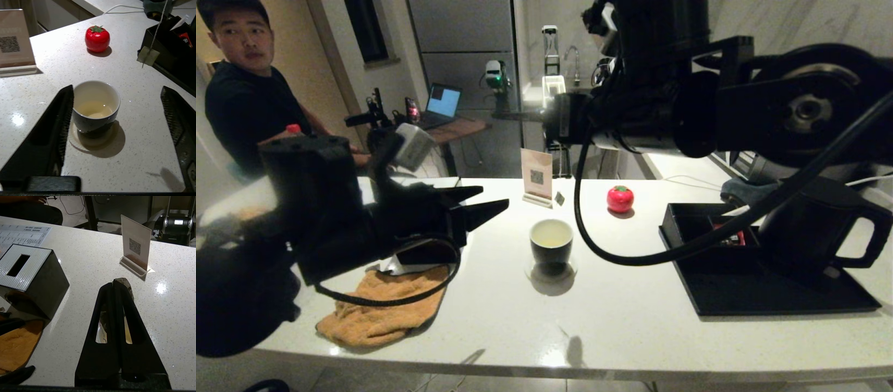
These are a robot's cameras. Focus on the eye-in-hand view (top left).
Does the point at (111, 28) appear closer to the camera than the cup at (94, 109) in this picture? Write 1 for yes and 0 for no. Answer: 0
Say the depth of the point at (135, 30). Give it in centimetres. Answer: Around 66.2 centimetres.
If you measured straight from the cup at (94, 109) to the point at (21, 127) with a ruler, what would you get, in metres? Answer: Around 0.161 metres.
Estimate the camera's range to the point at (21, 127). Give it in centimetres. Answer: Around 38.2 centimetres.
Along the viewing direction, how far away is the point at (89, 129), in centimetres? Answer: Around 32.6 centimetres.
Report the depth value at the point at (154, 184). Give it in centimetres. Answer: Around 32.6 centimetres.
